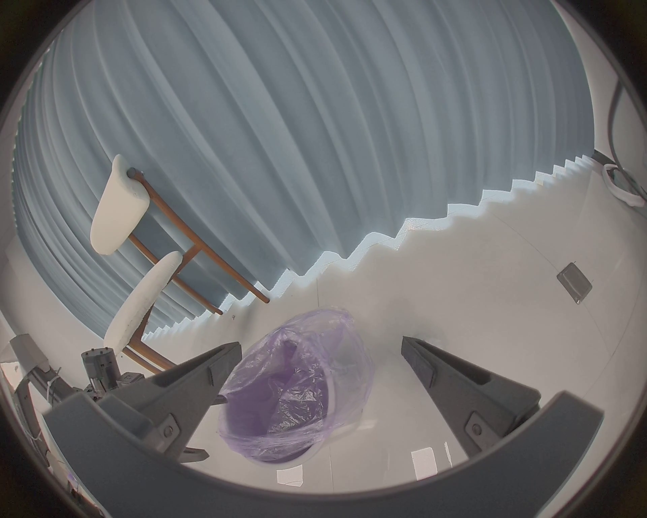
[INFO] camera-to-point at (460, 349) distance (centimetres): 32.8
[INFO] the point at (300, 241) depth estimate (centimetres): 68.6
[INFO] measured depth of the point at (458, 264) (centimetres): 48.3
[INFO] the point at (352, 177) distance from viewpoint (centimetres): 57.0
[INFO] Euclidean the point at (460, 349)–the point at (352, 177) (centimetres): 60.7
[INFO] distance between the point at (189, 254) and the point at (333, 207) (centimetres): 52.6
